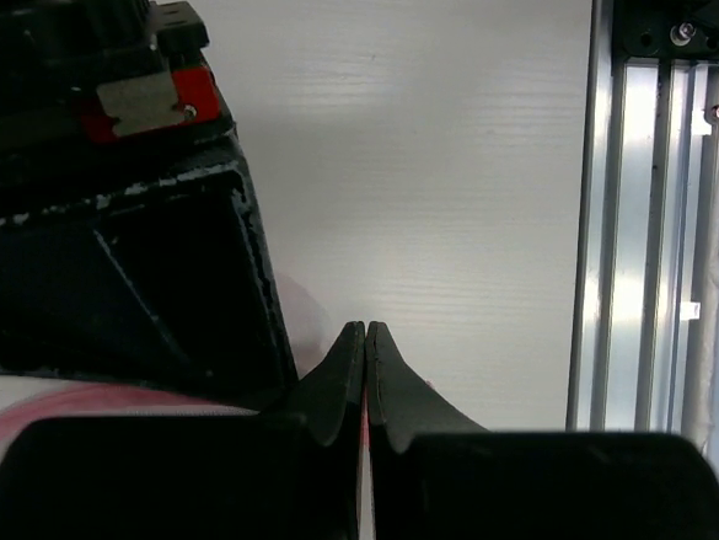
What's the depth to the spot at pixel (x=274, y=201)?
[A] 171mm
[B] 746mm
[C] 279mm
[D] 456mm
C
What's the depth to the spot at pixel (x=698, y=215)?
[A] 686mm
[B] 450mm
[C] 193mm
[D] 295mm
D
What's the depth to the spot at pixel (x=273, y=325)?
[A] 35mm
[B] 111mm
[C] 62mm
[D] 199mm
B
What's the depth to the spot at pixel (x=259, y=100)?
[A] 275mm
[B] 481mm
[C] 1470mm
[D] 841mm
A
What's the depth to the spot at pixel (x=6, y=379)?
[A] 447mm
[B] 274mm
B
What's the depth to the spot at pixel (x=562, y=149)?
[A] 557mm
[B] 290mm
B
